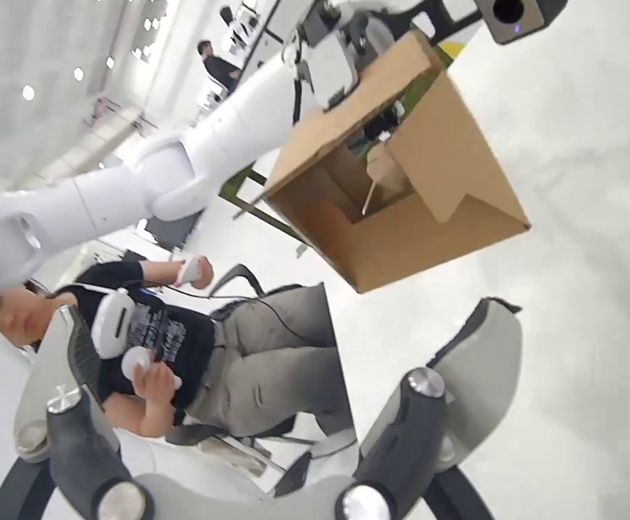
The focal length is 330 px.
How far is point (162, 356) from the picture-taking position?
741 mm

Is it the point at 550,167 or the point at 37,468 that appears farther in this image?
the point at 550,167

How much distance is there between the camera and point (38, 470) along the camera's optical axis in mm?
60

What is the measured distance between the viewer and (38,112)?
4042 mm

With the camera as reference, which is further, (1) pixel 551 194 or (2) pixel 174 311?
(2) pixel 174 311

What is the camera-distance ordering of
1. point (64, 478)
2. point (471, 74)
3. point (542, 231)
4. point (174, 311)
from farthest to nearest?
1. point (174, 311)
2. point (471, 74)
3. point (542, 231)
4. point (64, 478)

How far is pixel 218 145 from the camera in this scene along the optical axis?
38.9 cm

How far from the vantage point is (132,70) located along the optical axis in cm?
500.6

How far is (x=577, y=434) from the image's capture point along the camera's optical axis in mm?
225

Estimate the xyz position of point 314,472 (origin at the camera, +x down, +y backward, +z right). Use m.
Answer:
(0.496, -0.728, 0.001)

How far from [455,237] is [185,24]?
6187 millimetres

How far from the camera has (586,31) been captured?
351 millimetres

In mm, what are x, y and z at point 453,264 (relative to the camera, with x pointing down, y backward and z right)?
(4, -379, 149)

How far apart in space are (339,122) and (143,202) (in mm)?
374

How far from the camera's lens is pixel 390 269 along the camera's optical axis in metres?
0.17

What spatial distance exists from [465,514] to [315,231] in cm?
12.3

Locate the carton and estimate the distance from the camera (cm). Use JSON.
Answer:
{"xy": [446, 163], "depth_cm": 12.0}

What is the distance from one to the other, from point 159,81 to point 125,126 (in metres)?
0.96
